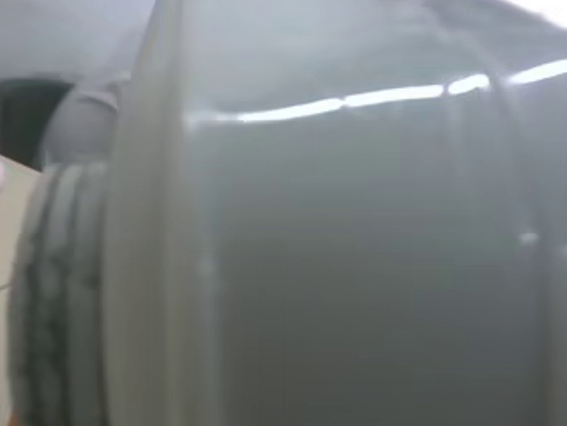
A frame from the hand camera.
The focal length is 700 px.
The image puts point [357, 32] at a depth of 6.8 centimeters.
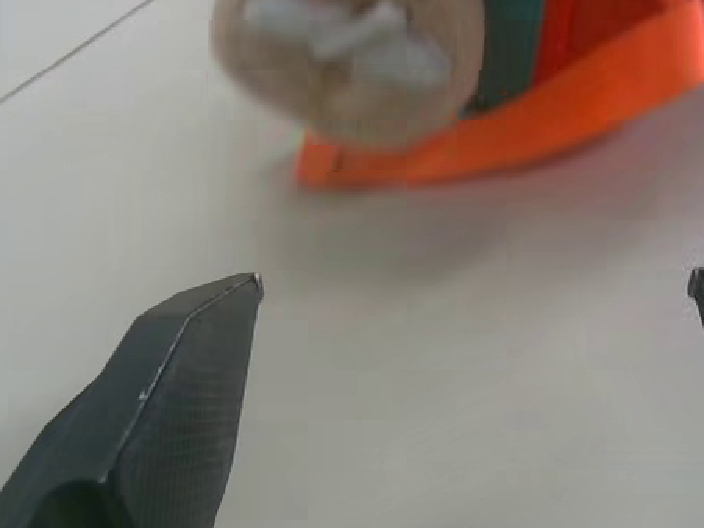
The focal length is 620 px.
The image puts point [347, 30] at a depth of 14.6 centimeters.
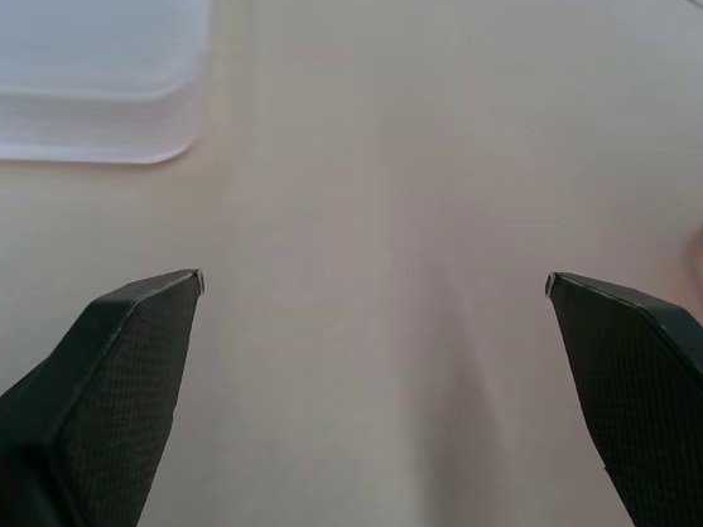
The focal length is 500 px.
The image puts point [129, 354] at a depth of 6.7 centimeters.
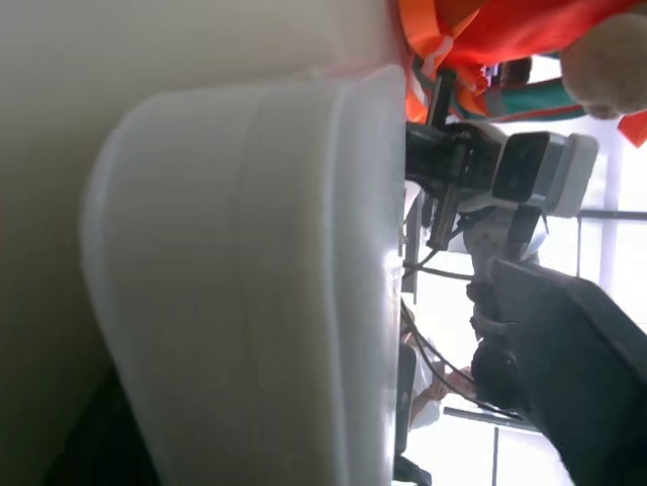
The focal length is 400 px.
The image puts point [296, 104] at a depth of 5.8 centimeters.
